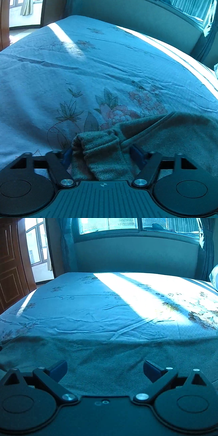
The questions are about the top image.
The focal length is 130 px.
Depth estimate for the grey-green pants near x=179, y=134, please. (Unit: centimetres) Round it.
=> 17 cm.
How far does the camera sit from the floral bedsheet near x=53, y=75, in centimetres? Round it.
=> 20 cm.
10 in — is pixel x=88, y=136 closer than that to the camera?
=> Yes.
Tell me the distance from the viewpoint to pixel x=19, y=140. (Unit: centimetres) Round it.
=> 11 cm.
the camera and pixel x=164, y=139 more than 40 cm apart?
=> No.
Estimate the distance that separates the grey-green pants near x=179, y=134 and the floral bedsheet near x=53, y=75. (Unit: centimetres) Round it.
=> 23 cm.
